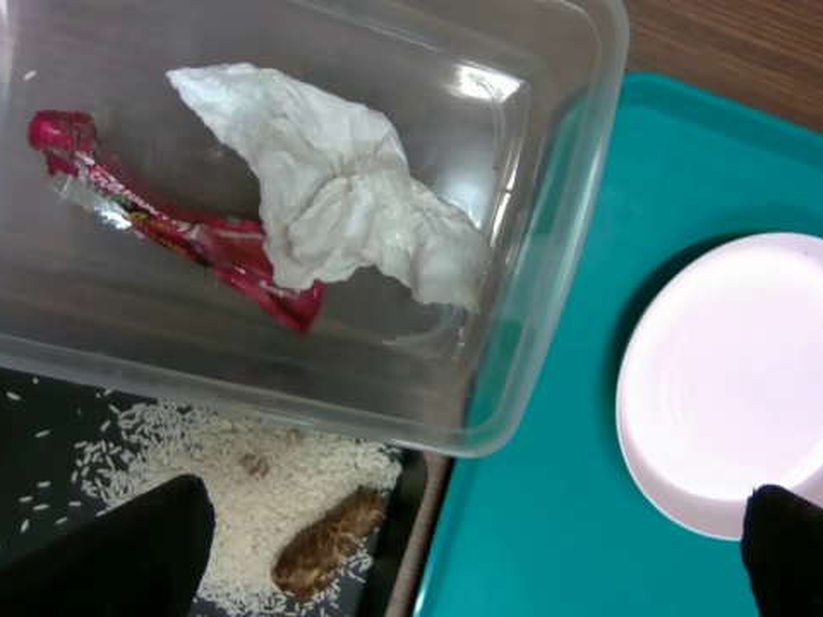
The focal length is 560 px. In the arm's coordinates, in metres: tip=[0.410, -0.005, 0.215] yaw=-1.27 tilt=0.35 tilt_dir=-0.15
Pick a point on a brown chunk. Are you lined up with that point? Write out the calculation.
Brown chunk: pixel (319, 549)
Where the gripper would land: (415, 316)
Error right in the picture ≈ -0.054 m
Error up in the picture ≈ -0.126 m
Picture right, in the arm's axes = (cos(yaw), sin(yaw)) = (cos(-1.27), sin(-1.27)) = (0.296, -0.955)
Picture up, in the arm's axes = (-sin(yaw), cos(yaw)) = (0.955, 0.296)
Move = error right × picture right + error up × picture up = -0.054 × (0.296, -0.955) + (-0.126) × (0.955, 0.296) = (-0.136, 0.014) m
Goal = tip + move = (0.410, -0.005) + (-0.136, 0.014) = (0.274, 0.009) m
Length of the move = √((-0.136)² + 0.014²) = 0.137 m
Lined up (within 0.02 m)? 0.137 ≥ 0.02, so no
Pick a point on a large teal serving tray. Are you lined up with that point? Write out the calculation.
Large teal serving tray: pixel (556, 545)
Where the gripper would land: (415, 316)
Error right in the picture ≈ 0.086 m
Error up in the picture ≈ -0.147 m
Picture right, in the arm's axes = (cos(yaw), sin(yaw)) = (cos(-1.27), sin(-1.27)) = (0.296, -0.955)
Picture up, in the arm's axes = (-sin(yaw), cos(yaw)) = (0.955, 0.296)
Move = error right × picture right + error up × picture up = 0.086 × (0.296, -0.955) + (-0.147) × (0.955, 0.296) = (-0.115, -0.126) m
Goal = tip + move = (0.410, -0.005) + (-0.115, -0.126) = (0.295, -0.131) m
Length of the move = √((-0.115)² + (-0.126)²) = 0.171 m
Lined up (within 0.02 m)? 0.171 ≥ 0.02, so no
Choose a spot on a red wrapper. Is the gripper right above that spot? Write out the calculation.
Red wrapper: pixel (222, 240)
Where the gripper would land: (415, 316)
Error right in the picture ≈ -0.090 m
Error up in the picture ≈ 0.040 m
Picture right, in the arm's axes = (cos(yaw), sin(yaw)) = (cos(-1.27), sin(-1.27)) = (0.296, -0.955)
Picture up, in the arm's axes = (-sin(yaw), cos(yaw)) = (0.955, 0.296)
Move = error right × picture right + error up × picture up = -0.090 × (0.296, -0.955) + 0.040 × (0.955, 0.296) = (0.012, 0.098) m
Goal = tip + move = (0.410, -0.005) + (0.012, 0.098) = (0.422, 0.093) m
Length of the move = √(0.012² + 0.098²) = 0.099 m
Lined up (within 0.02 m)? 0.099 ≥ 0.02, so no
